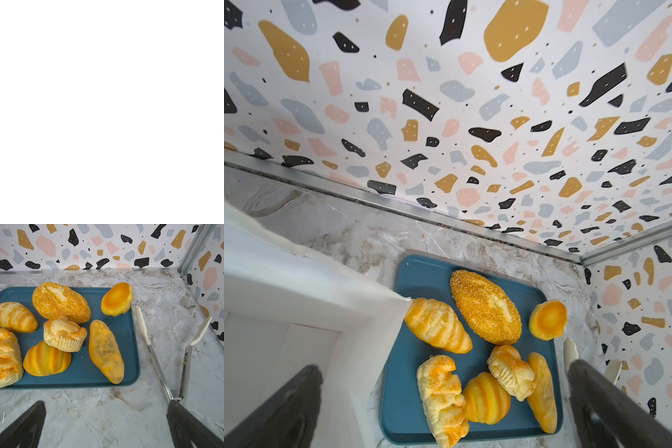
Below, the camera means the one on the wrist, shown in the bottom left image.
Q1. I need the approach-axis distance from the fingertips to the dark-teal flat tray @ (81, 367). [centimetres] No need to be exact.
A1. The dark-teal flat tray @ (81, 367): 16 centimetres.

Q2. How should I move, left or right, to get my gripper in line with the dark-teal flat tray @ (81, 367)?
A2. Hmm, left.

